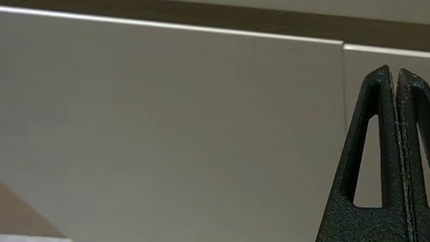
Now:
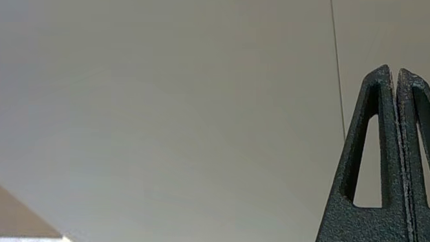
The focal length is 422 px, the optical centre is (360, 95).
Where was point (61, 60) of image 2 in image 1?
[91, 105]
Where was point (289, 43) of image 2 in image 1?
[303, 107]
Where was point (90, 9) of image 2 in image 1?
[122, 68]
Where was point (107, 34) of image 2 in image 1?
[135, 88]
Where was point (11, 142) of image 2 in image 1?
[35, 166]
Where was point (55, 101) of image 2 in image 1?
[81, 137]
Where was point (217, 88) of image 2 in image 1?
[234, 138]
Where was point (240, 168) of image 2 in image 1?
[250, 202]
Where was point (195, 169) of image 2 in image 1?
[207, 200]
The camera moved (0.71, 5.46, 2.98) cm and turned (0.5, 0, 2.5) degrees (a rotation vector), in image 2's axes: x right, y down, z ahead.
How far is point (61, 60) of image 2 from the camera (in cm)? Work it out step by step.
In image 1: (91, 105)
Lens distortion: small
Without the rotation = (91, 105) rotated by (-0.5, 0, -2.5) degrees = (92, 120)
Shift in y = 120 - 60 = 60 px
Pixels from centre = 120 - 95 = 25 px
Depth = (focal length * move down - pixels from centre * move ahead) / shift = (422 * 5.46 - 25 * 2.98) / 60 = (2304.12 - 74.5) / 60 = 2229.62 / 60 = 37.2 cm
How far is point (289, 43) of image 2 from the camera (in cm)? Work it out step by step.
In image 1: (303, 107)
Lens distortion: small
Without the rotation = (303, 107) rotated by (-0.5, 0, -2.5) degrees = (304, 113)
Shift in y = 113 - 43 = 70 px
Pixels from centre = 113 - 95 = 18 px
Depth = (focal length * move down - pixels from centre * move ahead) / shift = (422 * 5.46 - 18 * 2.98) / 70 = (2304.12 - 53.64) / 70 = 2250.48 / 70 = 32.1 cm
